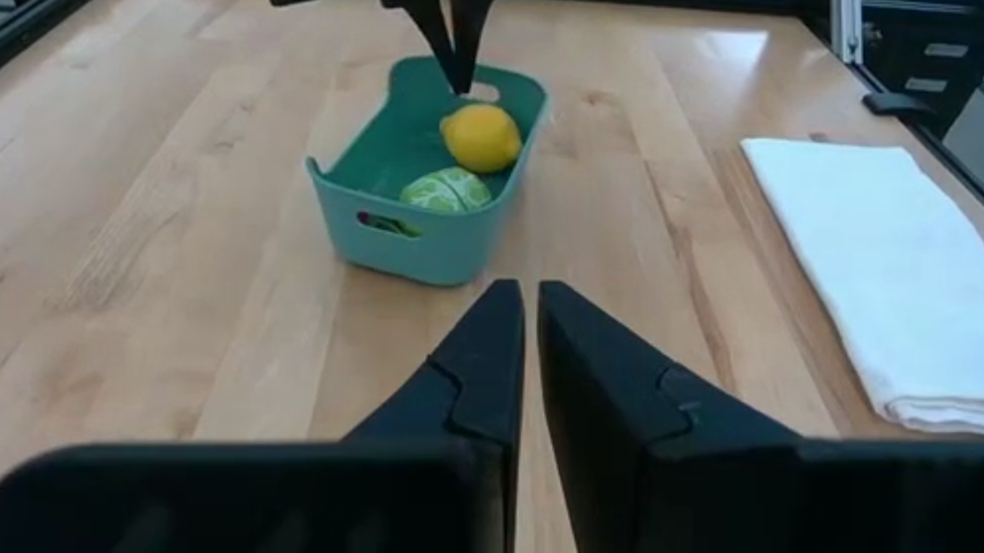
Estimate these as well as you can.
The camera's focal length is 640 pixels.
which one is more distant the teal tupperware or the yellow lemon
Reply in plain English.
The yellow lemon is the farther one.
I'm wondering whether the yellow lemon is less wide than 2 centimetres. Yes or no?
No
Report the point-to-point distance between the yellow lemon seen at (478, 129) and the teal tupperware seen at (412, 242). Reply in plain English.
It's about 10.5 centimetres.
